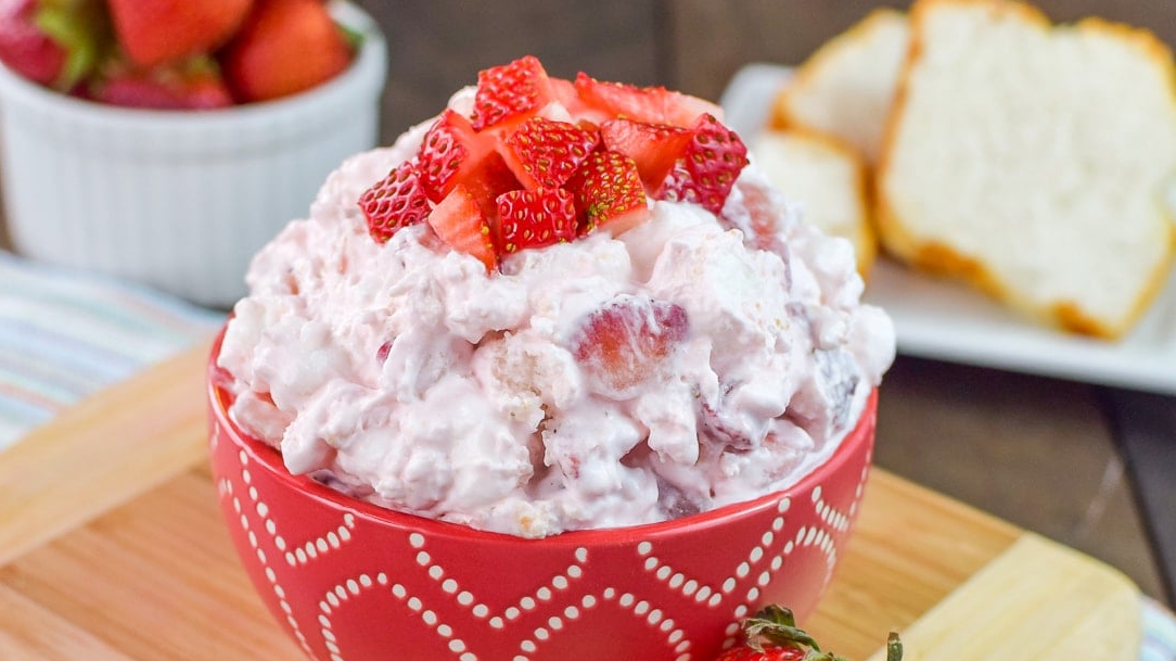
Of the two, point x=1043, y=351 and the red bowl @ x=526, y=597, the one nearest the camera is the red bowl @ x=526, y=597.
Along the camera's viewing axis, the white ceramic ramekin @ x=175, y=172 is 62.9 centimetres out.
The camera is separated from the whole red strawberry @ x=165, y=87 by 62.5 centimetres.
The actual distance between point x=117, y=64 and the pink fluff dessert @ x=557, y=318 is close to 26.2 centimetres.
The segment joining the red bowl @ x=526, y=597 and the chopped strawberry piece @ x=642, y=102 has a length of 9.8 centimetres.
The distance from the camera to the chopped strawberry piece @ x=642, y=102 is 44.2 centimetres.
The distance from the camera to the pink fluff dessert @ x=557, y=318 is 40.5 centimetres.
